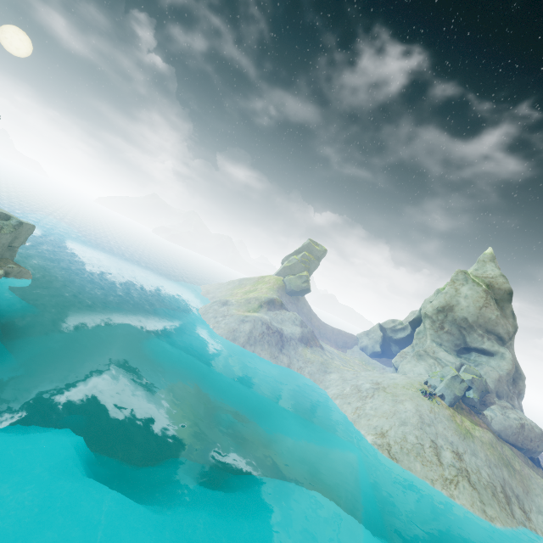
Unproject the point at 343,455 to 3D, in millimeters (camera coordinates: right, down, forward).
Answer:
(7369, 18880, 27906)

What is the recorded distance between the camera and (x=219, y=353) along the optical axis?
127 feet

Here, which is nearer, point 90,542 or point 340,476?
point 90,542

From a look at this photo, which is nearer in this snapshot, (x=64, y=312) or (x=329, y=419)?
(x=329, y=419)

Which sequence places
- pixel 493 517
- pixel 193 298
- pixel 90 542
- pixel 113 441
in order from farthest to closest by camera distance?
pixel 193 298 → pixel 493 517 → pixel 113 441 → pixel 90 542

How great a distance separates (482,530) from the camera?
23641 millimetres

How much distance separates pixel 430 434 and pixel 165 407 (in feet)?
96.5

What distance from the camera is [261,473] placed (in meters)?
24.7

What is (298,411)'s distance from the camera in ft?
113

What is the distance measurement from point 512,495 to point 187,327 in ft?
147

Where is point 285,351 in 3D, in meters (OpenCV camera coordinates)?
(2.27, 13.02, 44.09)

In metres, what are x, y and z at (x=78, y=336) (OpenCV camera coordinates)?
(-25.33, 8.52, 35.62)

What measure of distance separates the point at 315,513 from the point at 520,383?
41.7 meters

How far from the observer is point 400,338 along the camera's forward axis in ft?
206

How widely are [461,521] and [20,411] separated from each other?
1517 inches

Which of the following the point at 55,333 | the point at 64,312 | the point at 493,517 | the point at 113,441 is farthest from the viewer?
the point at 64,312

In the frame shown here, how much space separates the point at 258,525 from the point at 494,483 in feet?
93.0

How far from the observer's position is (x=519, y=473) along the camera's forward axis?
101 feet

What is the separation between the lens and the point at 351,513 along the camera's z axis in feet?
76.4

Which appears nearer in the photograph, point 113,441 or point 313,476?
point 113,441

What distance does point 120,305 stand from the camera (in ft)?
180

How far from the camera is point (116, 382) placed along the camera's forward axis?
106 ft

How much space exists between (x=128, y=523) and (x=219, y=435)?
15.9 metres
